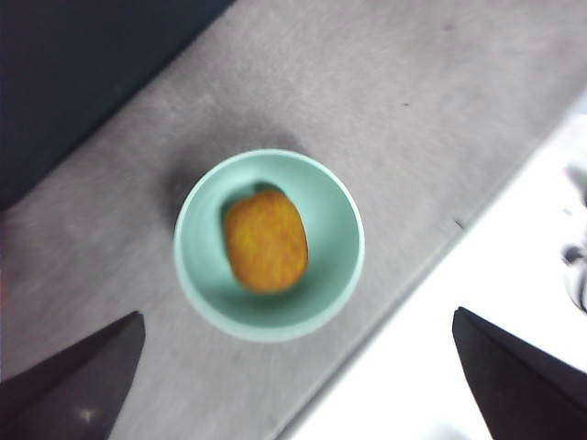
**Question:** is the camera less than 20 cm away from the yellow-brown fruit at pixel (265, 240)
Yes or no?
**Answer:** No.

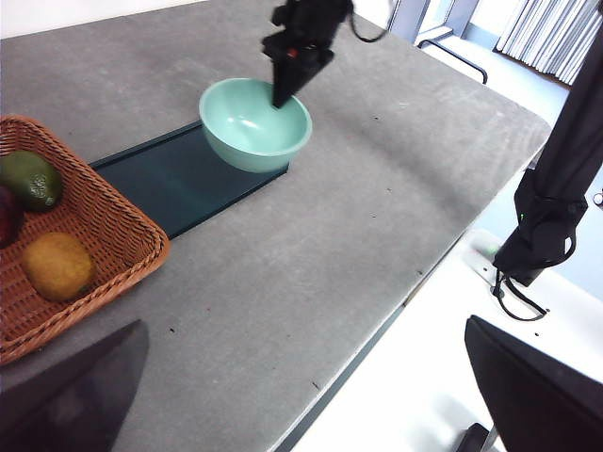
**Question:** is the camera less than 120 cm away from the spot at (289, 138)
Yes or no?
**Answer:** Yes.

